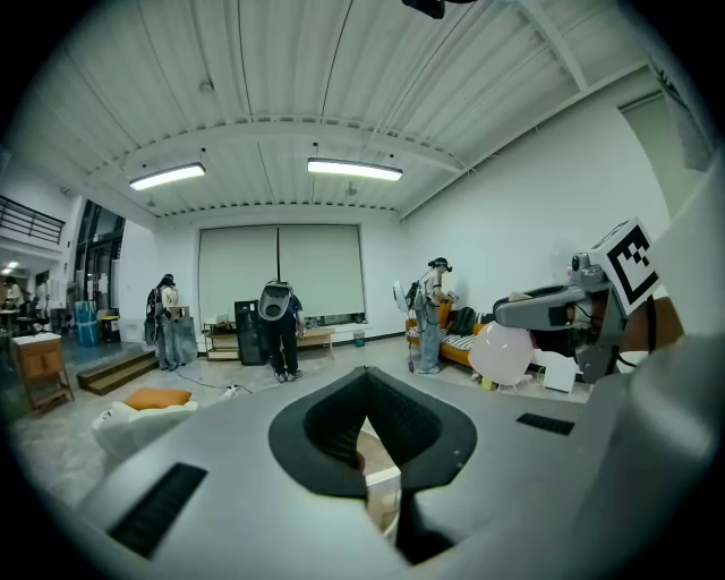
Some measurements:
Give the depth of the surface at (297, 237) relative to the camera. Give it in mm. 3538 mm
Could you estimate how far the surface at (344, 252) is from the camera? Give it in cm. 383.5 cm
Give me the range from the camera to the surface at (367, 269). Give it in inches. 149.6 in
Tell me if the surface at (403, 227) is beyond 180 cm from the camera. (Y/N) Y
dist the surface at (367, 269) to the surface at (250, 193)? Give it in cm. 282.6 cm
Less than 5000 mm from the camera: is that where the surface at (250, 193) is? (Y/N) Y
